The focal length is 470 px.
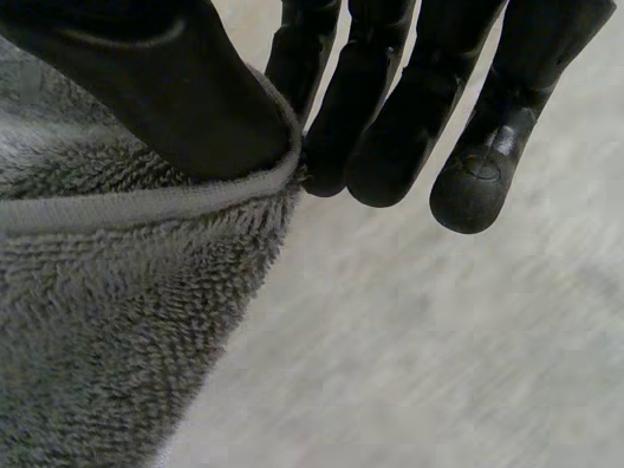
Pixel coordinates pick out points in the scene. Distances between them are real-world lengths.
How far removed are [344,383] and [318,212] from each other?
20.9 cm

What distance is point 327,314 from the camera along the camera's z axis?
22.08 inches

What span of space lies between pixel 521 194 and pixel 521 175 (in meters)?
0.023

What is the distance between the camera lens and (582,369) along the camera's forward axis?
0.482m

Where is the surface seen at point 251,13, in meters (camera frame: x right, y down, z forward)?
(-0.088, -0.319, 0.671)

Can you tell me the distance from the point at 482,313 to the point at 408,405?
132 millimetres

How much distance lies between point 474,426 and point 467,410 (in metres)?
0.017

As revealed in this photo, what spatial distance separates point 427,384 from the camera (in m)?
0.518

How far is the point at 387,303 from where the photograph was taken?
54.6 centimetres

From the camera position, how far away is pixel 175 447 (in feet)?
1.896

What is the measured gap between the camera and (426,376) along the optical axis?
1.705ft

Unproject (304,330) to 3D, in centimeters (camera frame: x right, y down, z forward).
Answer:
(-0.9, 11.6, 56.4)

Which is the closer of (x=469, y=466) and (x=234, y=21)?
(x=469, y=466)

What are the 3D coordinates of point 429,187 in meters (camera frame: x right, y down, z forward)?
(0.142, -0.056, 0.559)

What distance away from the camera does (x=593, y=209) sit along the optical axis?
508mm

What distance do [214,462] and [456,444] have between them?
0.935 feet

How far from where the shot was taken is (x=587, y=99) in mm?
531

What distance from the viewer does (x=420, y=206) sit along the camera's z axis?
55.8 cm

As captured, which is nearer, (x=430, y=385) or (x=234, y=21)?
(x=430, y=385)

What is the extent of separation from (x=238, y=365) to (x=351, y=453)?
0.169 m
